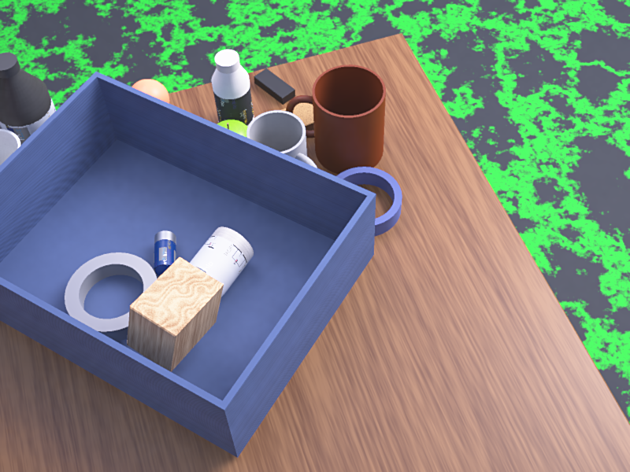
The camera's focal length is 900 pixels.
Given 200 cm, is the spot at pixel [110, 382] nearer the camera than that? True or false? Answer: true
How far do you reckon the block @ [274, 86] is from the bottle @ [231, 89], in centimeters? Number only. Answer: 11.7
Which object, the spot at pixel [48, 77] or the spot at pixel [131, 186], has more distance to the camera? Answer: spot at pixel [48, 77]
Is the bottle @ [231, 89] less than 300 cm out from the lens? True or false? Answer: true
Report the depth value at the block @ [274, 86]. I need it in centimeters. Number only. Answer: 125.0
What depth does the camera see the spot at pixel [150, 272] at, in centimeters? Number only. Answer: 106.0
